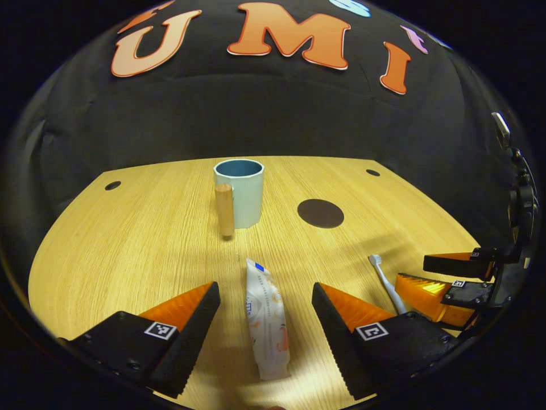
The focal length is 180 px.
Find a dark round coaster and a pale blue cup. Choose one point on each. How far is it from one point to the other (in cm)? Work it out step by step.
Dark round coaster: pixel (320, 212), depth ≈ 32.8 cm
Pale blue cup: pixel (240, 191), depth ≈ 23.3 cm
Offset in the image plane ≈ 14.2 cm
Depth offset = 32.8 − 23.3 = 9.5 cm
Total distance = √(offset in the image plane² + depth offset²) = √(14.2² + 9.5²) = 17.1 cm
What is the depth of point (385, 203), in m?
0.365
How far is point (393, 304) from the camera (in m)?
0.162
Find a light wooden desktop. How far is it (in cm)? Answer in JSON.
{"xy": [138, 238], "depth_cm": 25.4}
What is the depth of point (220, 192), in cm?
20.1
